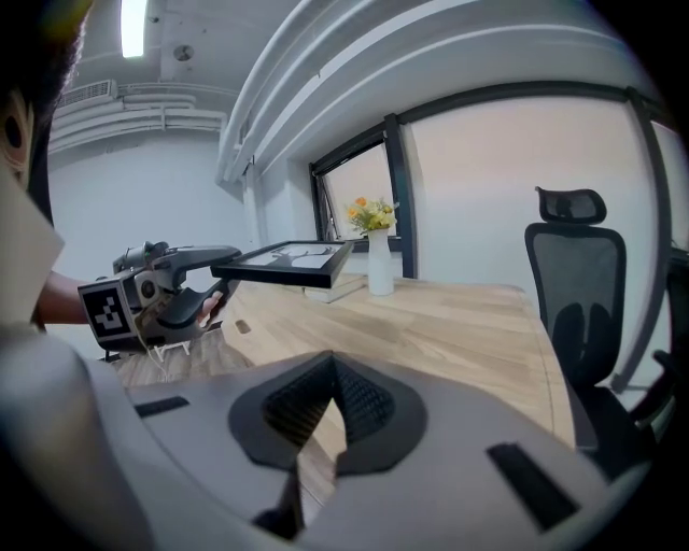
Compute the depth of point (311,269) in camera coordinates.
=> ~17.1 cm
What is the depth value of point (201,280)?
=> ~170.4 cm
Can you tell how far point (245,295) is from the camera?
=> ~77.8 cm
